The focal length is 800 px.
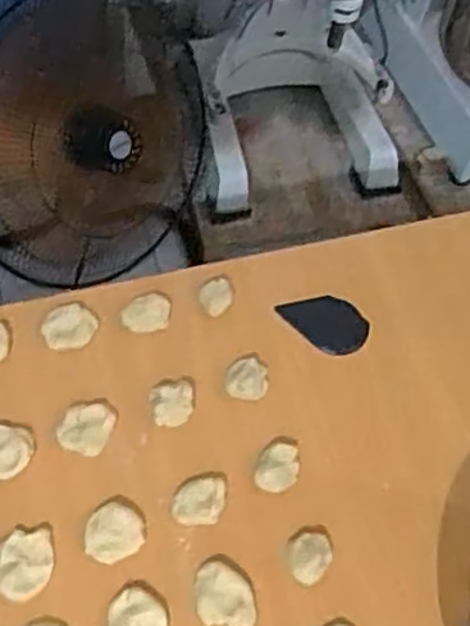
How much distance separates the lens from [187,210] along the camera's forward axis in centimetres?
165.8

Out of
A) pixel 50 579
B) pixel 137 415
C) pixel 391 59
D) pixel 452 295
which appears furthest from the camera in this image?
pixel 391 59

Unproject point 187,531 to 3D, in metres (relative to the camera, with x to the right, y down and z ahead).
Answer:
(-0.034, 0.155, 0.602)

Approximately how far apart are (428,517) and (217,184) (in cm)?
108.4

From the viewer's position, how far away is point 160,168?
1639 mm

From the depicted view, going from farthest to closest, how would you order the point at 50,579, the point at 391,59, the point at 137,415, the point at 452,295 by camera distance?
the point at 391,59 → the point at 452,295 → the point at 137,415 → the point at 50,579

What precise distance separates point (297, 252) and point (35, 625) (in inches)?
14.16

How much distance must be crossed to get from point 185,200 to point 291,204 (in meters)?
0.233

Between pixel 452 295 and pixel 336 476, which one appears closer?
pixel 336 476

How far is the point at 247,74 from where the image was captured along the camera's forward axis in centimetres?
174.0

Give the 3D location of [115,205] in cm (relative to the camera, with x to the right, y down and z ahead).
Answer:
(-25.4, -23.1, 168.6)

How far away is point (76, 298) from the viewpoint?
677 mm

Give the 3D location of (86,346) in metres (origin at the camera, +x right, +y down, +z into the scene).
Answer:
(-0.121, 0.025, 0.657)

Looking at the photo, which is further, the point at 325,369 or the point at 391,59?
the point at 391,59

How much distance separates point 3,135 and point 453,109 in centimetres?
90.4

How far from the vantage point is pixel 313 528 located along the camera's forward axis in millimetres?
612

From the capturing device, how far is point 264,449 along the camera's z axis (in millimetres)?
633

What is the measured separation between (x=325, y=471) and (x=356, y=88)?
1239mm

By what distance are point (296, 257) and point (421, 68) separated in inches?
42.62

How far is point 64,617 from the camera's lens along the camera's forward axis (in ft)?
1.867

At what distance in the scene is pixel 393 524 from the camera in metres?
0.623

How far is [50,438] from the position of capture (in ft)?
2.058
